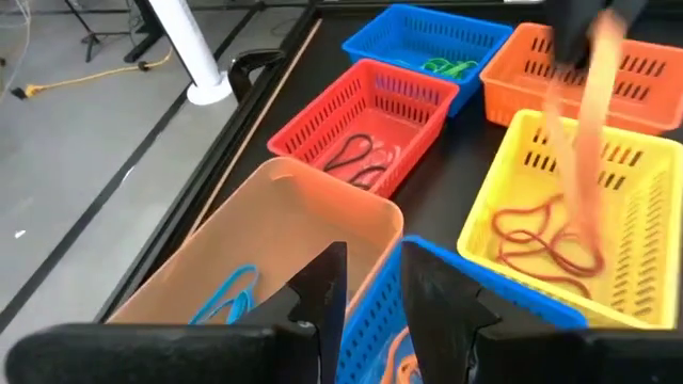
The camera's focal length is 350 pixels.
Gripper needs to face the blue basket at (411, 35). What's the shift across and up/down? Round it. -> 7 centimetres to the right, 10 centimetres up
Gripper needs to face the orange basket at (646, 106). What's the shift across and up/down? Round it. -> 28 centimetres to the right, 2 centimetres up
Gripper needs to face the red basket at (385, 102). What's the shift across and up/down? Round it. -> 3 centimetres to the right, 2 centimetres up
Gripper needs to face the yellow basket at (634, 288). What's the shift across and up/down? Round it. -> 17 centimetres to the right, 7 centimetres down
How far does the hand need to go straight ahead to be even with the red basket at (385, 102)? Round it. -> 30 centimetres
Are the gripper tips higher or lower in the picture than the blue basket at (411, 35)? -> lower
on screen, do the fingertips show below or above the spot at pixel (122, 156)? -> below
